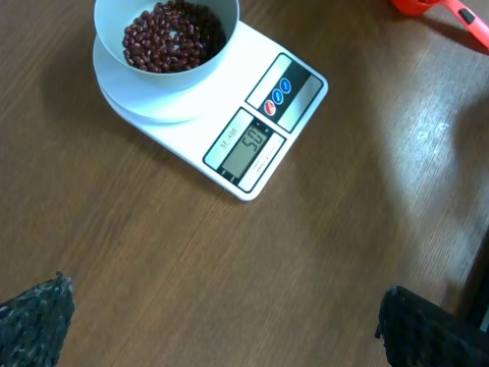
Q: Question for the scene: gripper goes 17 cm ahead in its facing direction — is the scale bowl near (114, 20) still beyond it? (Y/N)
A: Y
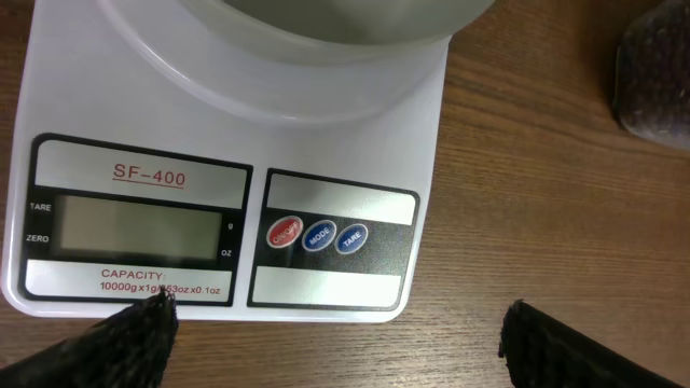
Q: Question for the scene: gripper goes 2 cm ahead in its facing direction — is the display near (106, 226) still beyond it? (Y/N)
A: Y
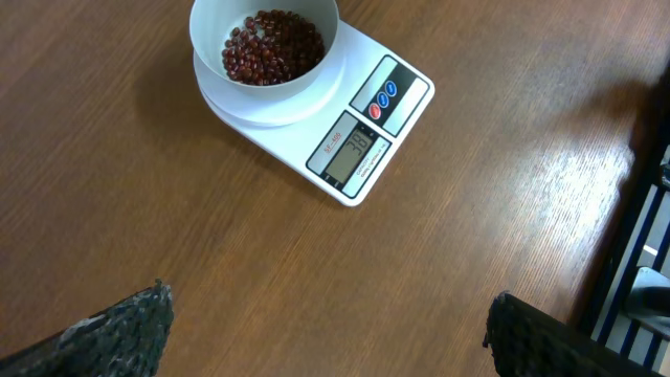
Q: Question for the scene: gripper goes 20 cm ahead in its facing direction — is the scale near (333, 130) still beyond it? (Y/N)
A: Y
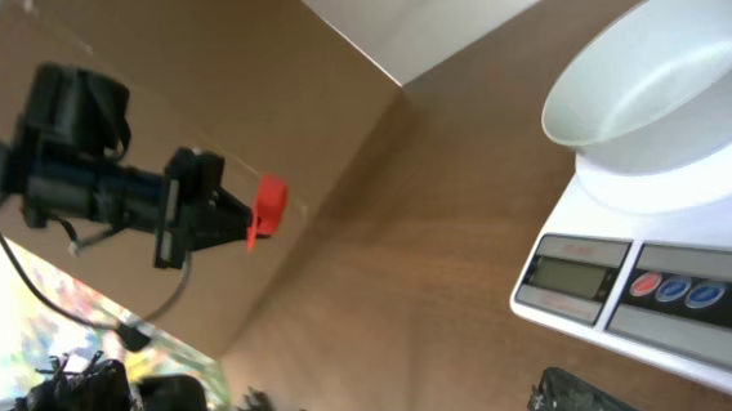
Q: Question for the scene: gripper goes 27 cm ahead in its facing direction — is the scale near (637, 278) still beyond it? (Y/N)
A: N
